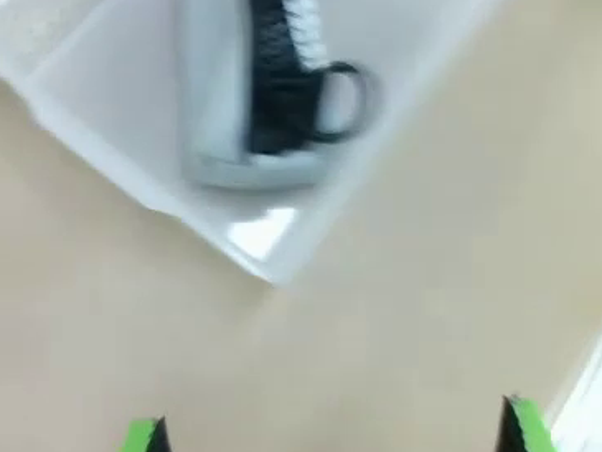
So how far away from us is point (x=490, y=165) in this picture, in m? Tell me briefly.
Point (x=490, y=165) sits 0.394 m from the camera.

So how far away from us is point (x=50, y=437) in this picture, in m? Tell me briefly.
Point (x=50, y=437) sits 0.309 m from the camera.

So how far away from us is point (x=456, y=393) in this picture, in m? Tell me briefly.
Point (x=456, y=393) sits 0.363 m from the camera.

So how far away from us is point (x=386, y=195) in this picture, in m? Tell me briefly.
Point (x=386, y=195) sits 0.375 m from the camera.

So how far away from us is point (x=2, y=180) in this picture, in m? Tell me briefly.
Point (x=2, y=180) sits 0.330 m from the camera.

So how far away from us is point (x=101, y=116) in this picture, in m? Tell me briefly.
Point (x=101, y=116) sits 0.349 m from the camera.

